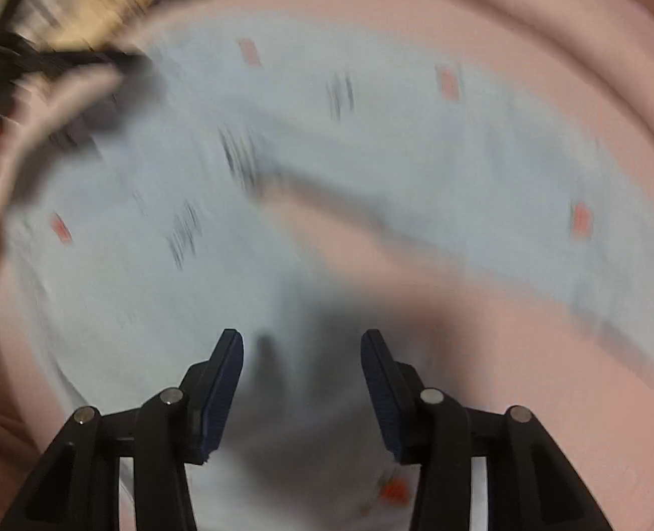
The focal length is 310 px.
<question>Find the distance between the point at (428, 145) and the camera. [centimetres]</question>
<answer>18</answer>
<question>I'm trying to figure out if the point at (219, 158) or the point at (259, 294) is closer to the camera. Which?</question>
<answer>point at (259, 294)</answer>
<question>What's the depth of the point at (440, 211) in this frame? [centimetres]</question>
<answer>16</answer>
<question>Does the point at (259, 188) sit beyond the 7.3 centimeters mark from the camera? (Y/N)</question>
<answer>Y</answer>
<question>Depth estimate for the point at (133, 73), please. [centimetres]</question>
<answer>24</answer>
